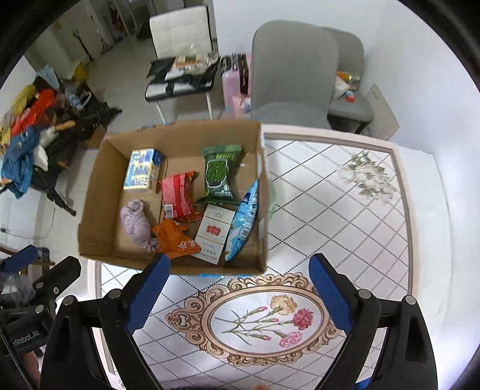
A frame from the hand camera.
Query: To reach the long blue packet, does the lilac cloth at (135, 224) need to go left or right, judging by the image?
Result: Right
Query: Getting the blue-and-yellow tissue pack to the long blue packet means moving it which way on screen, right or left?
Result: Right
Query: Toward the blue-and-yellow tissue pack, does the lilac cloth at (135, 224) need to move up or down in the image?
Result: Up
